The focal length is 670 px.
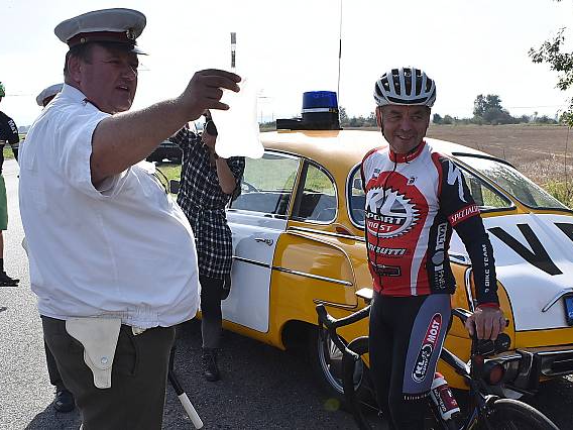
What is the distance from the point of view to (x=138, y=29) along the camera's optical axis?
2.04 meters

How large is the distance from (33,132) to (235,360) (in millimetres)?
3417

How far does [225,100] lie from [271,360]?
3095 millimetres

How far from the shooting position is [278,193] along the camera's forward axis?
4790mm

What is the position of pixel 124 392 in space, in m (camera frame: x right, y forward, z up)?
(-0.50, 2.10, -0.55)

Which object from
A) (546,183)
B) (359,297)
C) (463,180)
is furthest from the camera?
(546,183)

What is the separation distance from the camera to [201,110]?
1.60 metres

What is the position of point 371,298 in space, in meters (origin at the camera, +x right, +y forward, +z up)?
(0.42, 3.28, -0.41)

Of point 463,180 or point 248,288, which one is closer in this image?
point 463,180

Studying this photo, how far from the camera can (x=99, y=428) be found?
2136 mm

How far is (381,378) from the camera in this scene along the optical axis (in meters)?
3.05

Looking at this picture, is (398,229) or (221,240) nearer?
(398,229)

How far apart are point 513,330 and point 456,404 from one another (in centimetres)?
59

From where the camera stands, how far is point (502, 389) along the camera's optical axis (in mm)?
2995

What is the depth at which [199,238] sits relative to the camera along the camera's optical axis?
4.55m

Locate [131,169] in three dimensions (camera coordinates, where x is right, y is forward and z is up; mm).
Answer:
(-449, 1953, 133)

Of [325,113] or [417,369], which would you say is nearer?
[417,369]

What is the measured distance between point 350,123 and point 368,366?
925 inches

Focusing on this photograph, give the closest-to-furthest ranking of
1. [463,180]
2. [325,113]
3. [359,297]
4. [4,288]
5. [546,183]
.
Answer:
[463,180] < [359,297] < [325,113] < [4,288] < [546,183]

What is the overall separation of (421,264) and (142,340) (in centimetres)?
135

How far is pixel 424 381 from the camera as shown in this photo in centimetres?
292

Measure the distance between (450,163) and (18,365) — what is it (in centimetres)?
363

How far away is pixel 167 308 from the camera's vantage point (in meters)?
2.05
